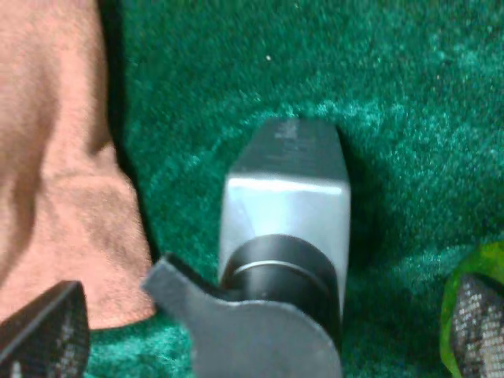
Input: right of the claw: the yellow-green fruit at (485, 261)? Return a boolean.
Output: True
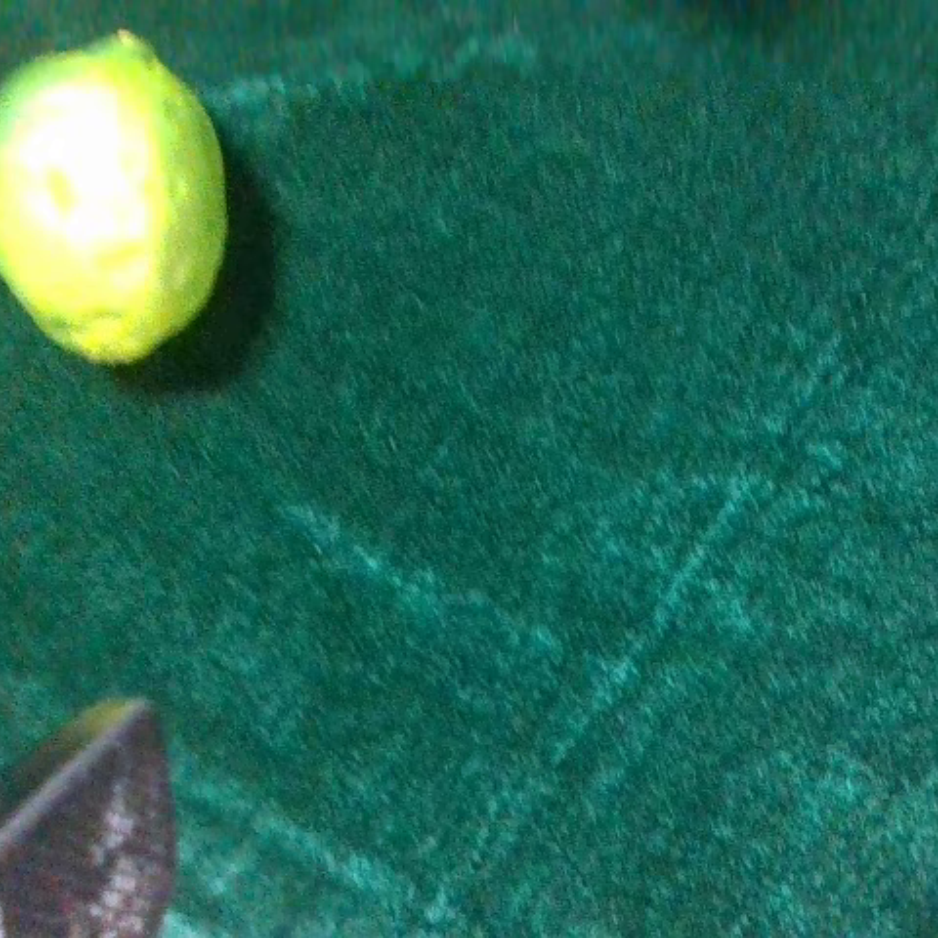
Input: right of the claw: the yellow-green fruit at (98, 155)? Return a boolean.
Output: False
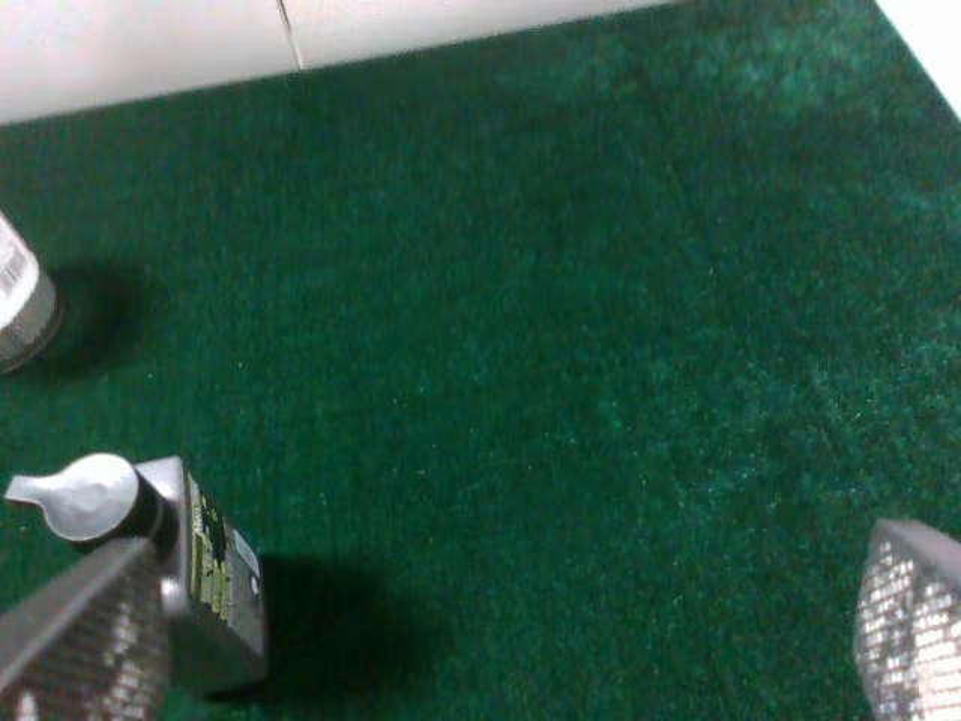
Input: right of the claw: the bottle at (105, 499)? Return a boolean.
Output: False
